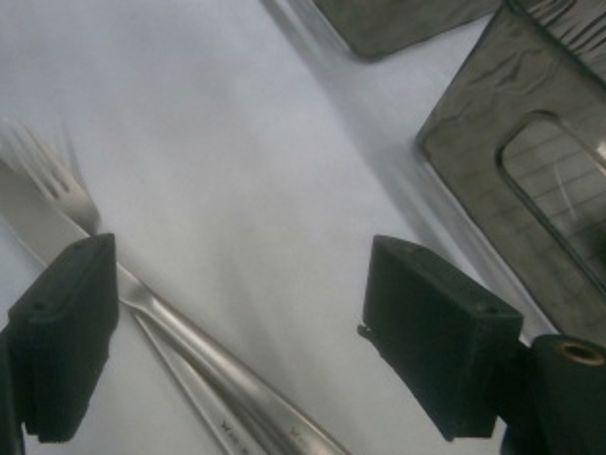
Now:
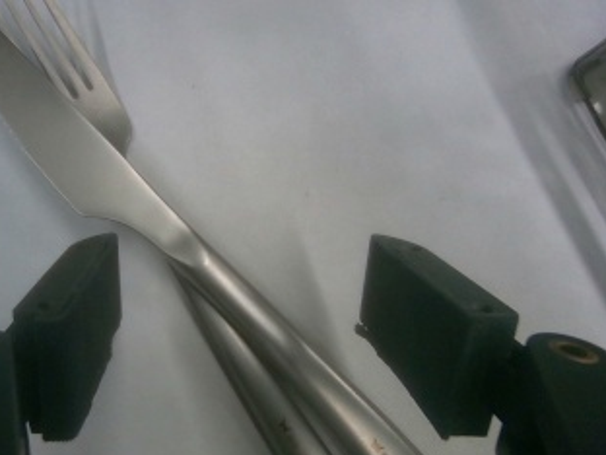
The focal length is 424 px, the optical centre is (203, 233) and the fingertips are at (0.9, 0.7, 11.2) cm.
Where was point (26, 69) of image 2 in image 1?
[17, 181]
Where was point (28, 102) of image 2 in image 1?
[20, 205]
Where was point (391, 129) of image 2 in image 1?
[291, 195]
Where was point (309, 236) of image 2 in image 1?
[237, 280]
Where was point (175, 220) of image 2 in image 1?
[131, 278]
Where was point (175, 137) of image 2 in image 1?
[131, 219]
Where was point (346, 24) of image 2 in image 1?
[251, 124]
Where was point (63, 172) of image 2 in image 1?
[47, 251]
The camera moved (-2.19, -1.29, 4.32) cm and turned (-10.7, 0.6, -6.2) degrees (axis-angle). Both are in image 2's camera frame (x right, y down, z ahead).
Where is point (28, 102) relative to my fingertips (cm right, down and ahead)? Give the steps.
Match in image 1: (20, 205)
Lens distortion: small
With the camera's turn undone = (20, 205) rotated by (10.7, -0.6, 6.2) degrees = (17, 102)
Parallax in x = 17 - 28 = -11 px
Pixels from centre = 17 - 203 = -186 px
Depth = (focal length * move right - pixels from centre * move ahead) / parallax = (424 * (-2.19) - (-186) * 4.32) / (-11) = (-928.56 - (-803.52)) / (-11) = -125.04 / (-11) = 11.4 cm
Right of the camera = (x - centre x) * depth / focal length = (28 - 203) * 11.4 / 424 = -4.7 cm
Down from the camera = (y - centre y) * depth / focal length = (102 - 233) * 11.4 / 424 = -3.5 cm
From the fingertips = (right, down, depth) - fingertips = (-4.7, -3.5, 11.4) - (0.9, 0.7, 11.2) = (-5.6, -4.2, 0.2) cm
If I closed now, would that point be between the fingertips? no
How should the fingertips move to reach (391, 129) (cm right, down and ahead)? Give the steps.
Match in image 1: (291, 195)
Lens distortion: small
With the camera's turn undone = (291, 195) rotated by (10.7, -0.6, 6.2) degrees = (297, 123)
Parallax in x = 297 - 391 = -94 px
Pixels from centre = 297 - 203 = 94 px
Depth = (focal length * move right - pixels from centre * move ahead) / parallax = (424 * (-2.19) - 94 * 4.32) / (-94) = (-928.56 - 406.08) / (-94) = -1334.64 / (-94) = 14.2 cm
Right of the camera = (x - centre x) * depth / focal length = (391 - 203) * 14.2 / 424 = 6.3 cm
Down from the camera = (y - centre y) * depth / focal length = (129 - 233) * 14.2 / 424 = -3.5 cm
From the fingertips = (right, down, depth) - fingertips = (6.3, -3.5, 14.2) - (0.9, 0.7, 11.2) = (5.4, -4.2, 3.0) cm
If I closed now, would that point be between the fingertips? no
